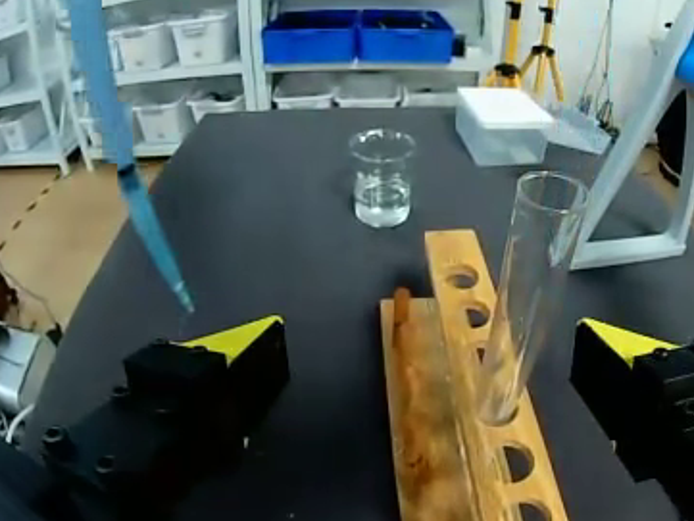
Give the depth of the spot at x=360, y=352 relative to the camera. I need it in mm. 308 mm
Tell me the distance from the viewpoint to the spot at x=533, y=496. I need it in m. 0.139 m
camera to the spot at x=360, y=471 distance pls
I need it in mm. 238 mm
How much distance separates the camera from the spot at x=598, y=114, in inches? 87.2 in
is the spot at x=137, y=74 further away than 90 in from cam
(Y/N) N
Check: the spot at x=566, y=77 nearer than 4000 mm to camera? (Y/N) Y
